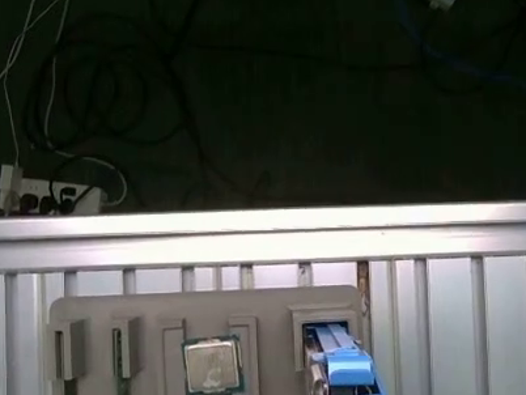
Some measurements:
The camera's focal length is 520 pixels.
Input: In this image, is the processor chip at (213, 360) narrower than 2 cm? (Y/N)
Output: N
